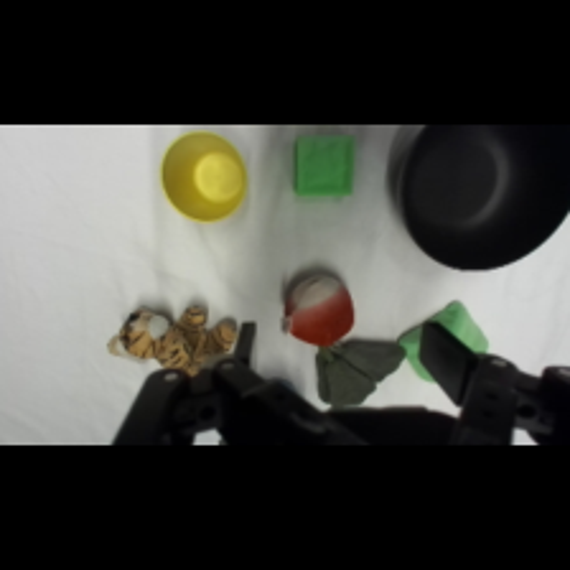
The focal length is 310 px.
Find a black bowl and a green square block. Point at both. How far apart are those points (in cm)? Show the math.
Black bowl: at (472, 197), depth ~ 35.8 cm
Green square block: at (324, 164), depth ~ 30.3 cm
Offset across the image ~ 18.0 cm
Depth offset = 35.8 - 30.3 = 5.5 cm
Distance = sqrt(offset across the image**2 + depth offset**2) = sqrt(18.0**2 + 5.5**2) = 18.8 cm
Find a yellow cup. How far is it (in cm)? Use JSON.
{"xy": [204, 176], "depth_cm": 35.0}
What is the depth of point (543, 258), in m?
0.386
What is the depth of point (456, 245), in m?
0.355
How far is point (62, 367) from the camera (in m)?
0.427
